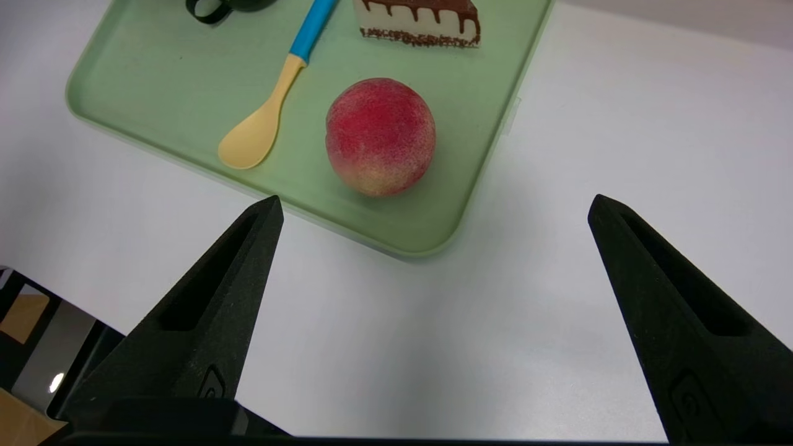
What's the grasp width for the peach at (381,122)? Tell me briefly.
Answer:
Approximately 2.7 inches.
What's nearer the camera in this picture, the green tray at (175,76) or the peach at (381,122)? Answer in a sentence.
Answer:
The peach is in front.
